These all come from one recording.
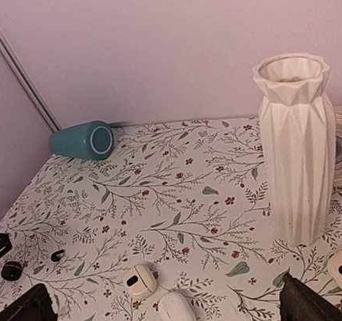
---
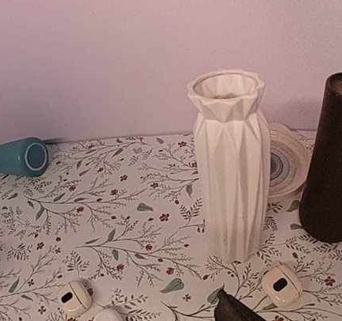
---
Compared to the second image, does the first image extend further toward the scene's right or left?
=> left
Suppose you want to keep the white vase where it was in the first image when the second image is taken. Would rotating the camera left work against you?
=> no
